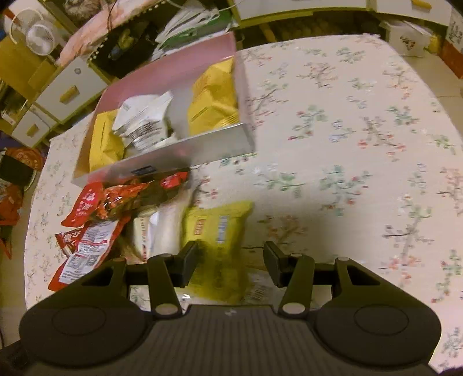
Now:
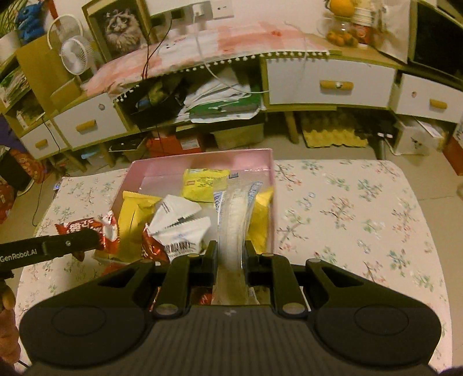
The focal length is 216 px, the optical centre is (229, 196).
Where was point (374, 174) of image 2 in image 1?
[354, 43]
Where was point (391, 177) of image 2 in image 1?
[374, 46]
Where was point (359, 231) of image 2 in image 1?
[347, 88]
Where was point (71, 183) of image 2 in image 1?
[58, 140]
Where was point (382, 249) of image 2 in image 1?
[379, 104]
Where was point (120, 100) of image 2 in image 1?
[93, 57]
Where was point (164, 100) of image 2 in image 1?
[135, 43]
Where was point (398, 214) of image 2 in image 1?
[389, 74]
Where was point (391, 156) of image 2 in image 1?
hidden
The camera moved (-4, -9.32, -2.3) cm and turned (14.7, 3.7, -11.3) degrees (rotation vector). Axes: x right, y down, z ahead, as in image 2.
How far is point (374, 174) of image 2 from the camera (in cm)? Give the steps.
Match in image 1: (354, 43)
Lens distortion: too large to triangulate
Depth: about 32.0 cm
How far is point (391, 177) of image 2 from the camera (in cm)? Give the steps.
Match in image 1: (374, 46)
Lens distortion: too large to triangulate
Depth: about 30.8 cm
